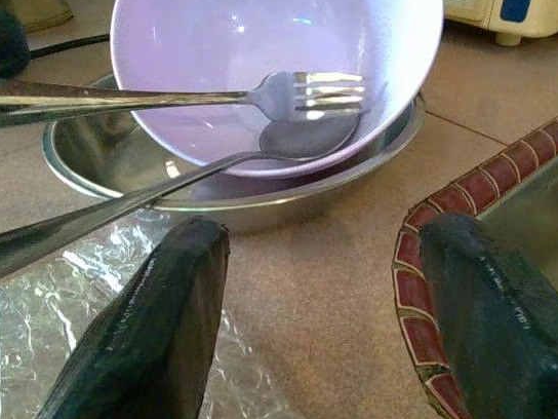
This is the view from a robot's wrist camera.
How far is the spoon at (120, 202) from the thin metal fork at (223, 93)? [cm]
7.3 centimetres.

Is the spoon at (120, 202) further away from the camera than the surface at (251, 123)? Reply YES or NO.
NO.

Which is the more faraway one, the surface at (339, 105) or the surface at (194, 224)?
The surface at (339, 105).

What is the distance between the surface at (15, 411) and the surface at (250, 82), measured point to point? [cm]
17.0 centimetres.

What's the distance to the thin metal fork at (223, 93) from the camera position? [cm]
18.1 centimetres.

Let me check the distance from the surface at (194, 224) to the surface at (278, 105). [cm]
11.2 centimetres.

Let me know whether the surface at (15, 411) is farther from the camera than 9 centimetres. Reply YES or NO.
YES.

